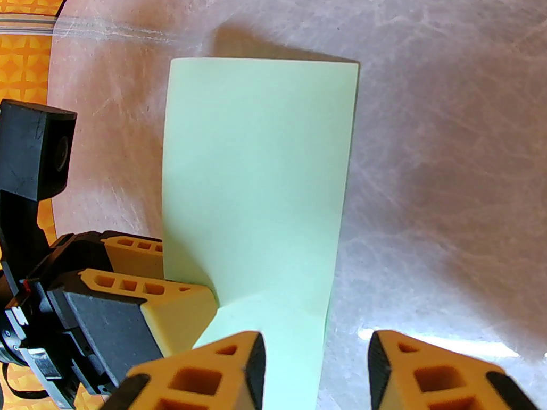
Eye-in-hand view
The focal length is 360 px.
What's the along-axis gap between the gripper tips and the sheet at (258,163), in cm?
6.8

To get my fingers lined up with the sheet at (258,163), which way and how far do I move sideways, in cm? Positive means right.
-2.3

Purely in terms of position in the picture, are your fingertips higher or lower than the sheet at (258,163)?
lower

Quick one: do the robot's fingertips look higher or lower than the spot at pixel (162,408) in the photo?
higher

